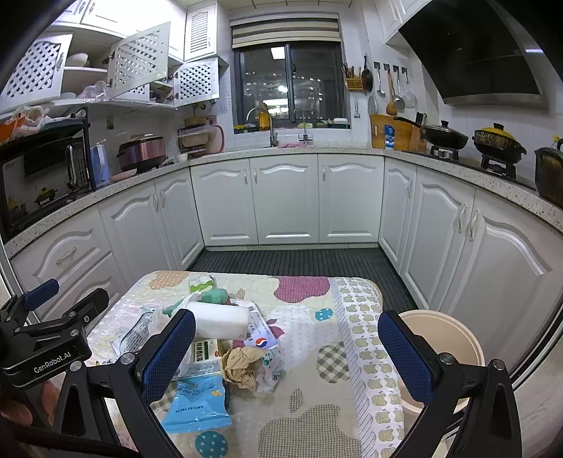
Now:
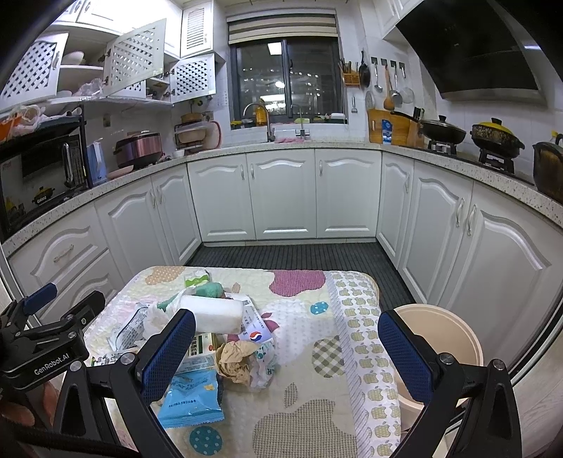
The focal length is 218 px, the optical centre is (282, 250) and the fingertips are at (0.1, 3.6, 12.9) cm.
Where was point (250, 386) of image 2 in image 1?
[256, 391]
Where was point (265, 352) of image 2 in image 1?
[271, 358]
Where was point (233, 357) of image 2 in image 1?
[239, 363]
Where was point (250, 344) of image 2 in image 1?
[256, 350]
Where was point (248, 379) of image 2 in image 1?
[254, 385]
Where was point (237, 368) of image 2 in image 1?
[243, 374]
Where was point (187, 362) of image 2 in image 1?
[192, 368]
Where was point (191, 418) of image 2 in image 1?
[198, 423]
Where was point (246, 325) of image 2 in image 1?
[251, 331]
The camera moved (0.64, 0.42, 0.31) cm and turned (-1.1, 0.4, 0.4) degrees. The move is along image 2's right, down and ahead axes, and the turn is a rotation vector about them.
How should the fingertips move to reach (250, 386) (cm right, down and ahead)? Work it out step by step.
Same point in image 1: (256, 391)
Lens distortion: too large to triangulate
Estimated depth ≈ 22.5 cm
Right of the camera ≈ -3.9 cm
Down from the camera ≈ 16.4 cm
Offset = (right, down, depth) - fingertips = (-3.9, 16.4, 22.5) - (0.1, 3.6, 12.9) = (-4.0, 12.8, 9.6) cm
Between the fingers? no
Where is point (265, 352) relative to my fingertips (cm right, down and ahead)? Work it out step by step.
Same point in image 1: (271, 358)
Lens distortion: small
Corrected for the turn = (271, 358) rotated by (1.1, -0.4, -0.4) degrees = (270, 353)
Shift in x = 270 - 265 = 5 px, too small to triangulate
Estimated depth ≈ 25.5 cm
Right of the camera ≈ -2.3 cm
Down from the camera ≈ 13.0 cm
Offset = (right, down, depth) - fingertips = (-2.3, 13.0, 25.5) - (0.1, 3.6, 12.9) = (-2.4, 9.4, 12.6) cm
Between the fingers? no
